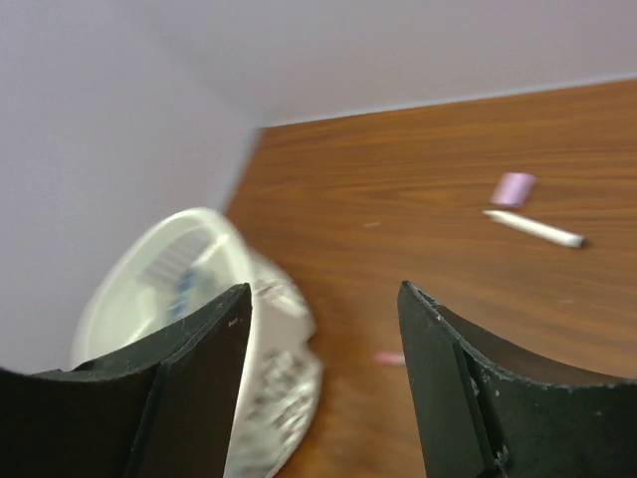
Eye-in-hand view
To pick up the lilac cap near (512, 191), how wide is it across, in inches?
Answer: Close to 1.3 inches.
